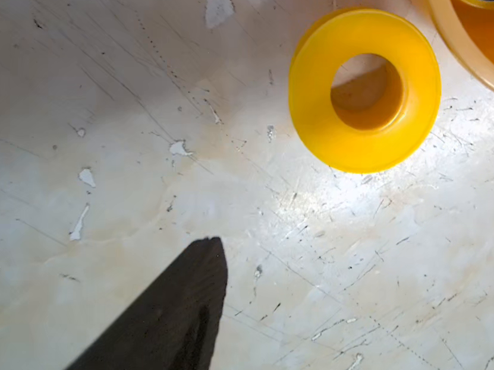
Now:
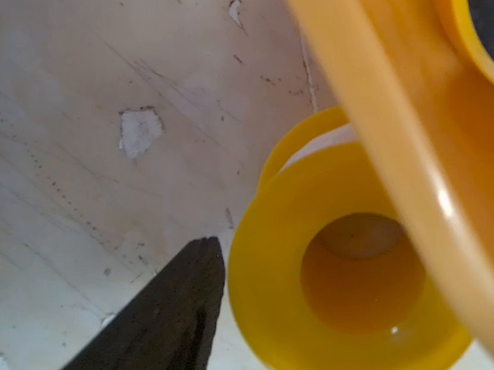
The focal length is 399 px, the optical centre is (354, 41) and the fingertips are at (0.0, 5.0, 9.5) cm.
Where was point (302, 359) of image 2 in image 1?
[335, 149]
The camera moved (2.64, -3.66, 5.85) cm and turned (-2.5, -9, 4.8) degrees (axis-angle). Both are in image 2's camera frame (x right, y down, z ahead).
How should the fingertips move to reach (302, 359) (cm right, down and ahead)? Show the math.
In image 1: (335, 149)
Lens distortion: small
Without the rotation = (335, 149) rotated by (2.5, 9, -4.8) degrees = (406, 130)
Shift in y = 130 - 359 = -229 px
Pixels from centre = 130 - 41 = 89 px
Depth = (focal length · move down - pixels from centre · move ahead) / shift = (399 · (-3.66) - 89 · 5.85) / (-229) = (-1460.34 - 520.65) / (-229) = -1980.99 / (-229) = 8.7 cm
Right of the camera ≈ -1.1 cm
Down from the camera ≈ 6.5 cm
From the fingertips = (right, down, depth) - fingertips = (-1.1, 6.5, 8.7) - (0.0, 5.0, 9.5) = (-1.1, 1.5, -0.8) cm
Would closing now pinch that exact spot? yes
